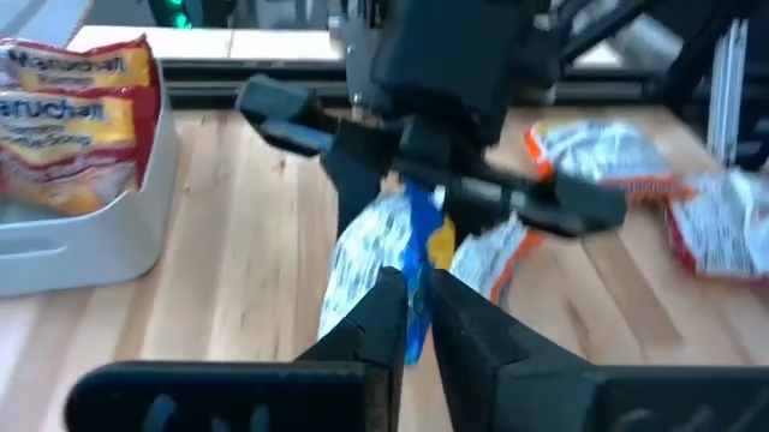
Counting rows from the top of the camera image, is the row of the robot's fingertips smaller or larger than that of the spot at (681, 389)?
Smaller.

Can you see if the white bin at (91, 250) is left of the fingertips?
Yes.

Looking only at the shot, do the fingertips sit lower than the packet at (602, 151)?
Yes.

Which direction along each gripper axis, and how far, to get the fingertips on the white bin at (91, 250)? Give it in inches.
left: 8.0; down: 1.9; forward: 5.2

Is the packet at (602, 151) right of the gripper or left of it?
right

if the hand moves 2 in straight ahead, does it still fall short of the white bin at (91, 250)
Yes.

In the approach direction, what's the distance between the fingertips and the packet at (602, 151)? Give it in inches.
11.0

